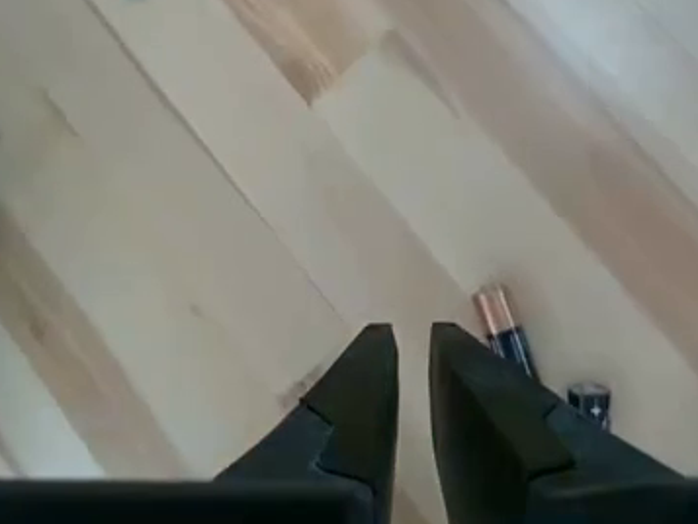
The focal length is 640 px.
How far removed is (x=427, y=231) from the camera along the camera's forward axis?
23.6 cm

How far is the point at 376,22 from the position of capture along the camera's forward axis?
236 millimetres

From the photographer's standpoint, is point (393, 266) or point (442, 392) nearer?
point (442, 392)

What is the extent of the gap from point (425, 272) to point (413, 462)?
2.88 inches

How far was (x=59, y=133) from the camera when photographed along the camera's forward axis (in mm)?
278

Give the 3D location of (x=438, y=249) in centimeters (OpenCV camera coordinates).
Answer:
(3.3, -0.5, 23.6)

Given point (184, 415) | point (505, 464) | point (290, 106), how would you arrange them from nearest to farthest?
point (505, 464)
point (290, 106)
point (184, 415)

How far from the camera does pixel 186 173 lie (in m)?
0.262

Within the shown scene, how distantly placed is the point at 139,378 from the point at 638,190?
21.3cm

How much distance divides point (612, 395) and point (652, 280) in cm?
4.3

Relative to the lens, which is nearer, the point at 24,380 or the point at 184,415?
the point at 184,415

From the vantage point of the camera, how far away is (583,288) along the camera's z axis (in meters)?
0.223

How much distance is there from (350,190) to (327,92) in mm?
39

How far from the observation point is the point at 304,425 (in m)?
0.070

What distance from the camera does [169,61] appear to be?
261mm

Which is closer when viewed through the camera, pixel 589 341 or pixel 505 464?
pixel 505 464

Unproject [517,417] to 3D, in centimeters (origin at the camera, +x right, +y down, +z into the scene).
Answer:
(1.9, 1.8, 7.2)

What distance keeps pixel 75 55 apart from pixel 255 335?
146 mm

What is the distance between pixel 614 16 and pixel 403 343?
13.8cm

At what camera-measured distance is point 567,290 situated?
224 mm

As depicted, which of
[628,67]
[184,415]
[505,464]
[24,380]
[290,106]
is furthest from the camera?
[24,380]

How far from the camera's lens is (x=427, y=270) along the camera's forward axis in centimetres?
23.7

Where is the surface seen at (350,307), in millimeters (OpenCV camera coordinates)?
(1, 18, 247)
